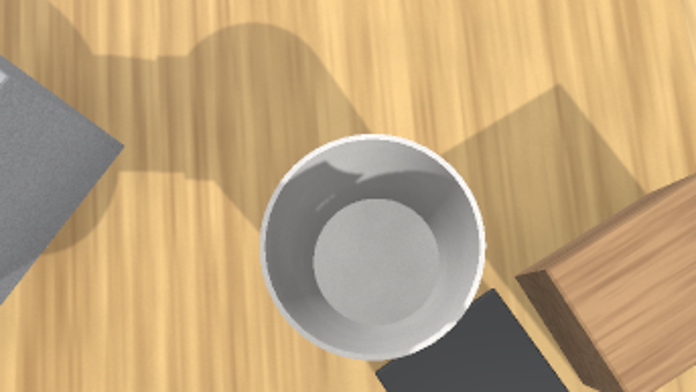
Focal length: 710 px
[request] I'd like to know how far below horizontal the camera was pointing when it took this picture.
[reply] About 81°.
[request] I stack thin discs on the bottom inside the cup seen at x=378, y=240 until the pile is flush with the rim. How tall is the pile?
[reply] About 6cm.
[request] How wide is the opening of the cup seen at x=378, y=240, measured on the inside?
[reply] About 5cm.
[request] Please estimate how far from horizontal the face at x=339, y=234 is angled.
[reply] About 0°.
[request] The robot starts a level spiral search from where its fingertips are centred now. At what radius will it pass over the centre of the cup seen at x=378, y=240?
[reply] About 3cm.
